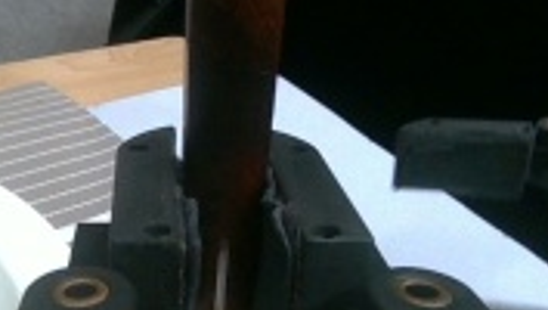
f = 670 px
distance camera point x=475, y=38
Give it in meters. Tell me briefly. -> I'd say 0.97 metres.
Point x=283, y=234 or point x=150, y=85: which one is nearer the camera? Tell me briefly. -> Pretty sure it's point x=283, y=234.
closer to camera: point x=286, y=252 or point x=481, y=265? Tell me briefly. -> That would be point x=286, y=252.
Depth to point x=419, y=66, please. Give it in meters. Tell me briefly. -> The depth is 1.03 metres.
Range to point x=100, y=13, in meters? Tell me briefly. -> Around 2.04 metres.
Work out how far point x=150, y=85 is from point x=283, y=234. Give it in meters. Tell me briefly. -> The distance is about 0.49 metres.
